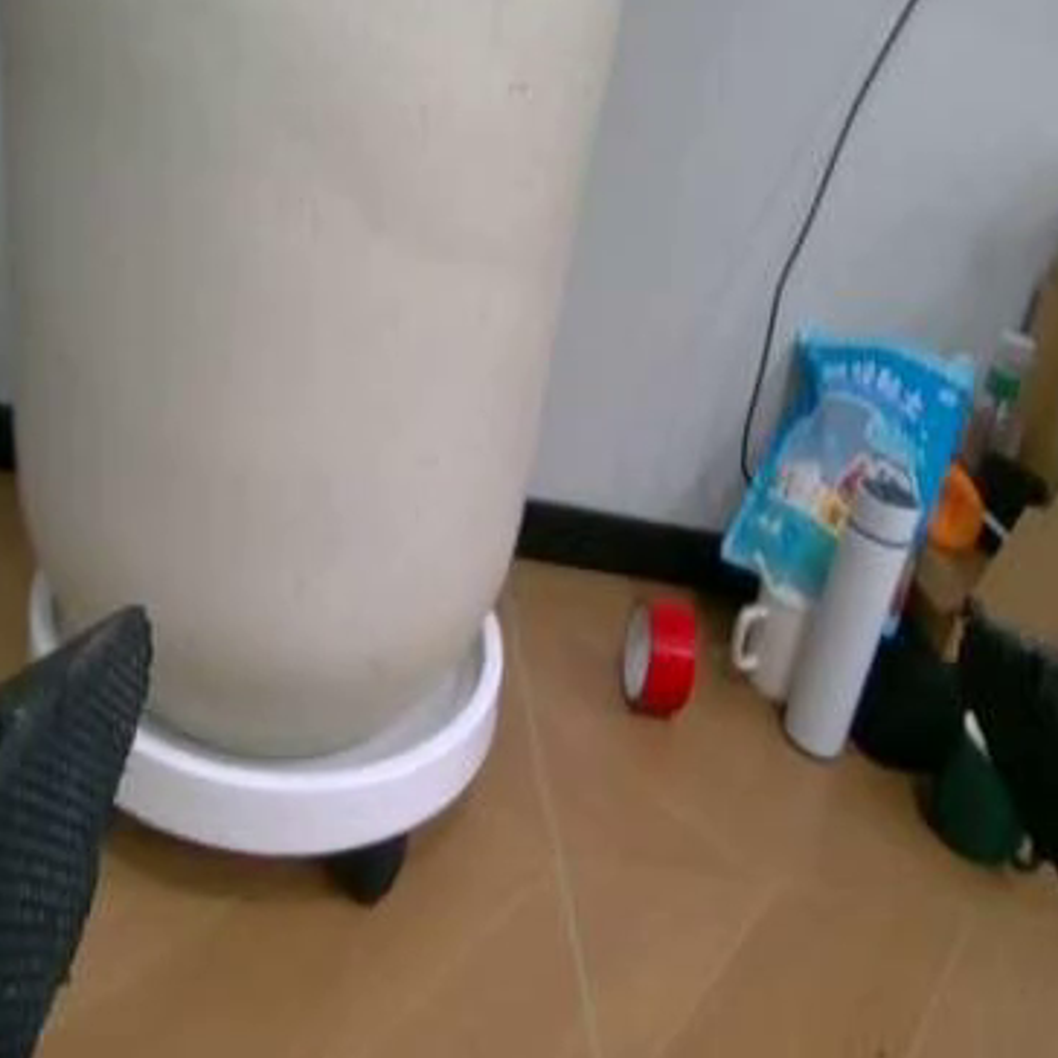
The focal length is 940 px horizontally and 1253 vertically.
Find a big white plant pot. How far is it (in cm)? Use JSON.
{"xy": [297, 138], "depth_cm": 48.3}
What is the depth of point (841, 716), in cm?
97.4
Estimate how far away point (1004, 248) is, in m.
1.099
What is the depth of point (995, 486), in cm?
105.8
